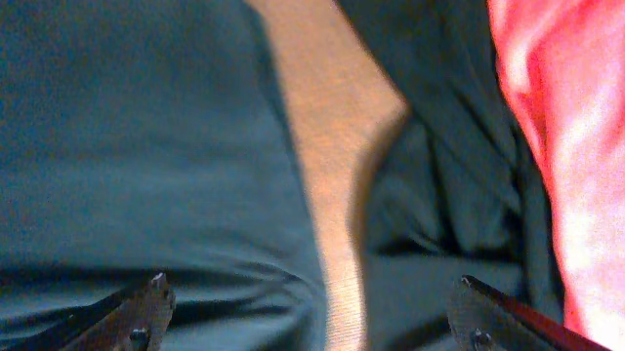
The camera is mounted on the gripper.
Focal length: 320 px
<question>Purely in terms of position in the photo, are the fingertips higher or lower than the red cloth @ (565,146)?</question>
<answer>In the photo, the fingertips appear lower than the red cloth @ (565,146).</answer>
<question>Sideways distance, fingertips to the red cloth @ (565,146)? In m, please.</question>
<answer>For the fingers to line up with the red cloth @ (565,146), the hand should shift 0.147 m to the right.</answer>
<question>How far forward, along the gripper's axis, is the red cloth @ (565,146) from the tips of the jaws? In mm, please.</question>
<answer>To be level with the red cloth @ (565,146), the gripper must still advance 100 mm.</answer>
